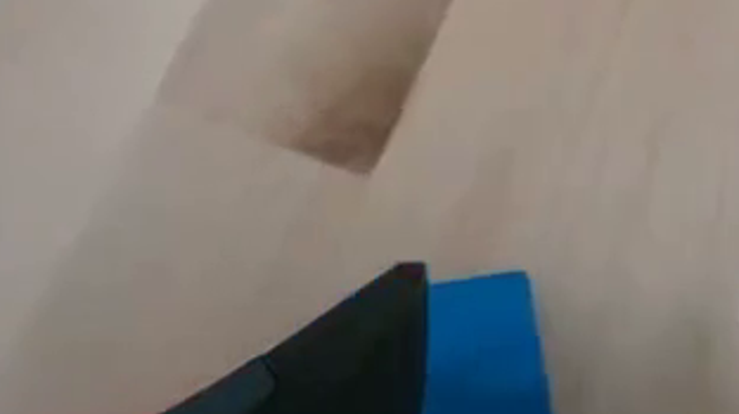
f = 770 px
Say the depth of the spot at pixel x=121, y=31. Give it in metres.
0.167

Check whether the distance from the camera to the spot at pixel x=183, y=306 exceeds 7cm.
Yes.

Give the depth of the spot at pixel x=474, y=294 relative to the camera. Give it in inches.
5.1

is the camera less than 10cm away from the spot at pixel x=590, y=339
No.

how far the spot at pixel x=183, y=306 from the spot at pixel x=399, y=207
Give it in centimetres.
4.2

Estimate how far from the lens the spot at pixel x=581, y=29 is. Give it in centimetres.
14.5

